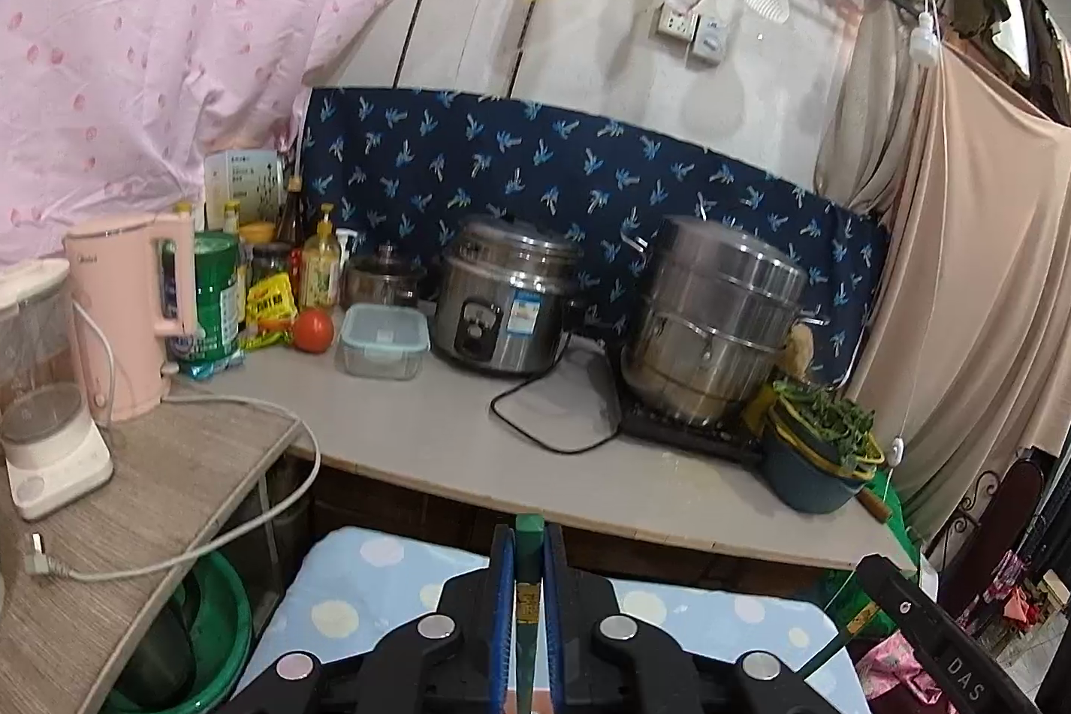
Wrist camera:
Q: Before grasping, the arm should get the green basin at (203,651) into the image centre. Should the camera yaw left or right?
A: left
Q: The green basin at (203,651) lands on which side, right or left, if the image is flipped top-to-bottom?
A: left
